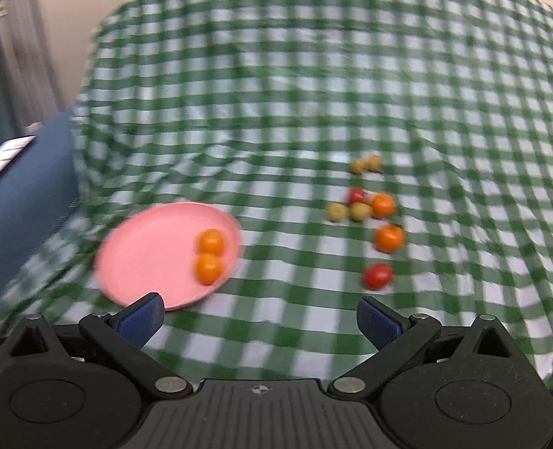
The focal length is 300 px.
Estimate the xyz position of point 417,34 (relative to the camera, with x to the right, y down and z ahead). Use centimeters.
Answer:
(32.0, -42.2, 52.3)

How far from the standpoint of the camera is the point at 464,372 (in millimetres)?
55

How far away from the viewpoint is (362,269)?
0.360m

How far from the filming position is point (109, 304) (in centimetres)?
33.0

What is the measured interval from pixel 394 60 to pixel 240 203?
0.457 m

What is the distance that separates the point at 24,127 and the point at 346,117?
930mm

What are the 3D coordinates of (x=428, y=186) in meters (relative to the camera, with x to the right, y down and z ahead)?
(0.263, -0.066, 0.476)

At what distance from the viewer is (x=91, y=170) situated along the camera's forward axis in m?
0.479

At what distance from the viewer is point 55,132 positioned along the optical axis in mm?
433

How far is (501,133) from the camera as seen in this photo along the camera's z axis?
1.576 feet

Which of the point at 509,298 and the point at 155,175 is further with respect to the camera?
the point at 155,175

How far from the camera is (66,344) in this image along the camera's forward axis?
7.1 centimetres

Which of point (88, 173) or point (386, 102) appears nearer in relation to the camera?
point (88, 173)

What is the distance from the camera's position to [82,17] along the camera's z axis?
68.0 cm

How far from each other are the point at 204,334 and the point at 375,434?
28.8cm

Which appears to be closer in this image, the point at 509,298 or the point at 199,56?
the point at 509,298

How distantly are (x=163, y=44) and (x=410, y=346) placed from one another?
741 millimetres
